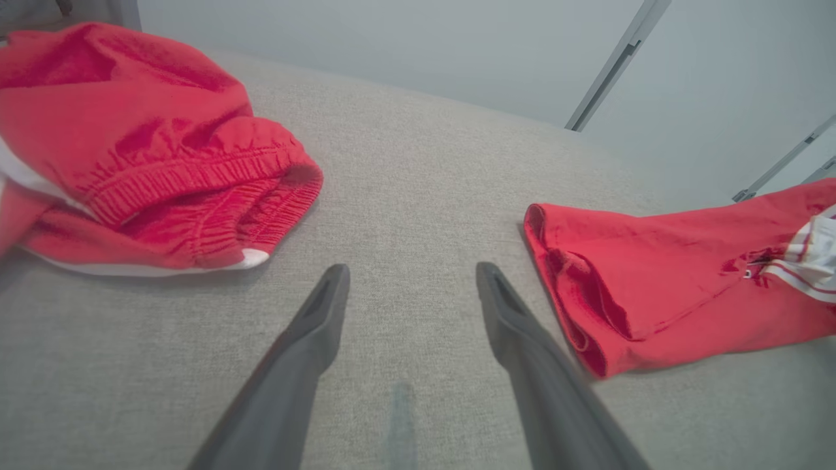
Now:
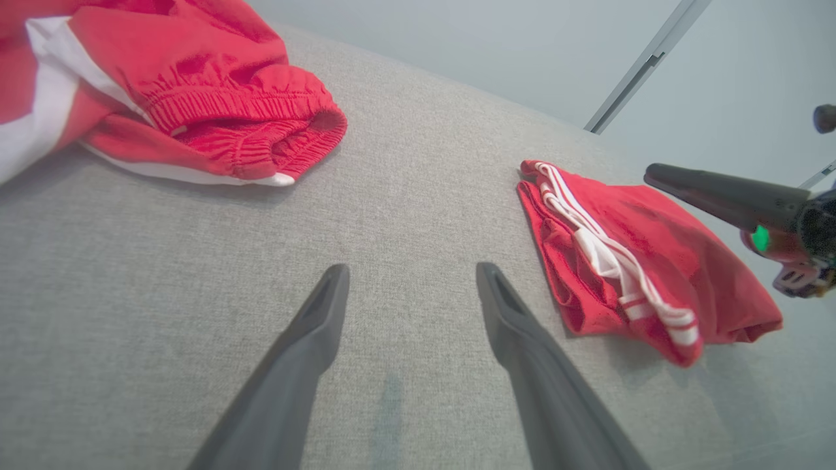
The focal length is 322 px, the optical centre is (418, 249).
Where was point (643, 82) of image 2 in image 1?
[622, 72]
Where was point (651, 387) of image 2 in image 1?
[679, 423]
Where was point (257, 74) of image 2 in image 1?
[216, 133]
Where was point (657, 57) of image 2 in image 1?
[633, 46]
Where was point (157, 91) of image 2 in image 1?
[96, 182]
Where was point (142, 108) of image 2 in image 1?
[81, 202]
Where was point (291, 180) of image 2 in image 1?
[265, 256]
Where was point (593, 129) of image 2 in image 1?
[574, 126]
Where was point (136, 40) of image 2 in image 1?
[68, 121]
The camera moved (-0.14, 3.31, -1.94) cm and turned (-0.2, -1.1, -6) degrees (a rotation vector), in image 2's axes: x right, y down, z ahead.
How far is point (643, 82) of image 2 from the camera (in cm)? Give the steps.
Match in image 1: (622, 72)
Lens distortion: small
Without the rotation = (622, 72) rotated by (0.2, 1.1, 6) degrees = (649, 91)
Parallax in y = 91 - 82 = 9 px, too small to triangulate
Estimated depth ≈ 78.5 cm
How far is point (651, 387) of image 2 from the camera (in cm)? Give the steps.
Match in image 1: (679, 423)
Lens distortion: too large to triangulate
Estimated depth ≈ 21.3 cm
